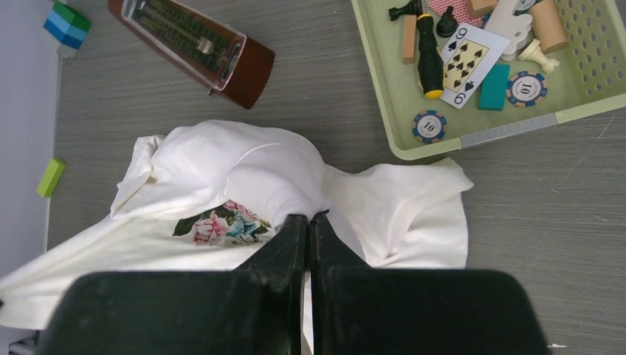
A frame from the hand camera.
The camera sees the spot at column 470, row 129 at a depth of 0.374 meters.
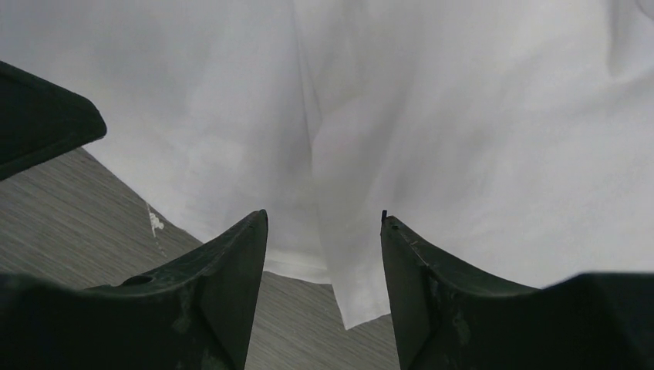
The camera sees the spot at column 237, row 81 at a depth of 0.167 meters.
